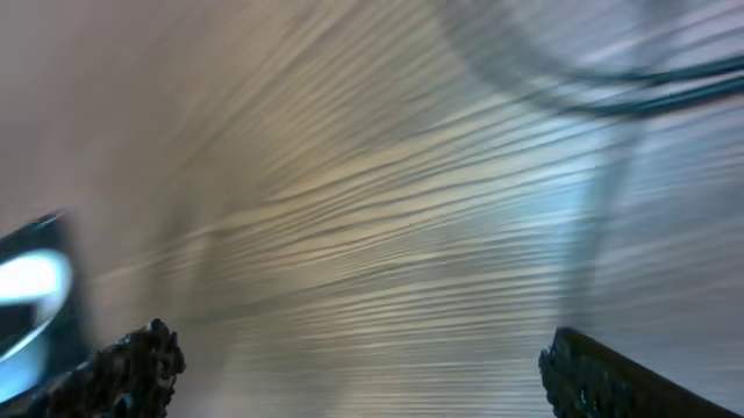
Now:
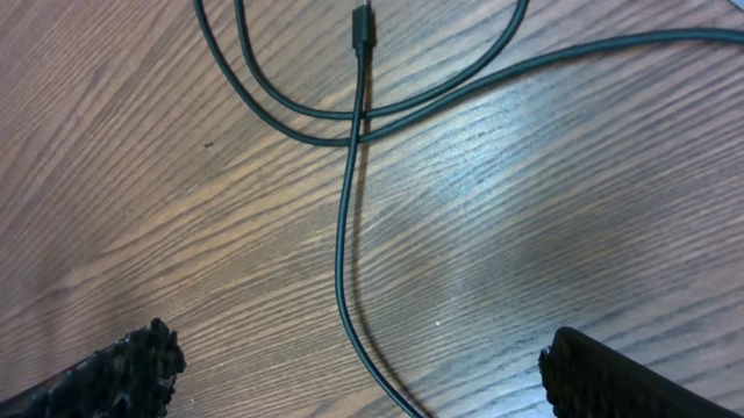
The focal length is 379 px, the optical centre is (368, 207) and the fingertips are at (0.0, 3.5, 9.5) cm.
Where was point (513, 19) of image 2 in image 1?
out of view
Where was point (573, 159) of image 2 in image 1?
out of view
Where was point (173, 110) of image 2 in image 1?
[378, 60]
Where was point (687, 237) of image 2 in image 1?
out of view
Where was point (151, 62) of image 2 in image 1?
[364, 8]
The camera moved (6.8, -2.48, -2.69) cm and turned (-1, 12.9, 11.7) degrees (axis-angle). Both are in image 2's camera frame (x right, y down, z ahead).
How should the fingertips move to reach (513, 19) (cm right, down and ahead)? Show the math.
Match in image 1: out of view, so can't triangulate
Estimated depth ≈ 17.8 cm
Right of the camera ≈ 6.9 cm
Down from the camera ≈ -9.0 cm
Offset = (right, down, depth) − fingertips = (6.9, -9.0, 17.8) − (0.0, 3.5, 9.5) = (6.9, -12.5, 8.3) cm
Would the fingertips close on that exact spot? no
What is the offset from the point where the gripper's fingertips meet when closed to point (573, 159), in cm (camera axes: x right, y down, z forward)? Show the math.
Match in image 1: out of view, so can't triangulate
Estimated depth ≈ 17.8 cm
Right of the camera = (x − centre x) × depth ÷ focal length = (573 − 368) × 17.8 ÷ 379 = 9.6 cm
Down from the camera = (y − centre y) × depth ÷ focal length = (159 − 207) × 17.8 ÷ 379 = -2.3 cm
Offset = (right, down, depth) − fingertips = (9.6, -2.3, 17.8) − (0.0, 3.5, 9.5) = (9.6, -5.8, 8.3) cm
Would the fingertips close on that exact spot? no
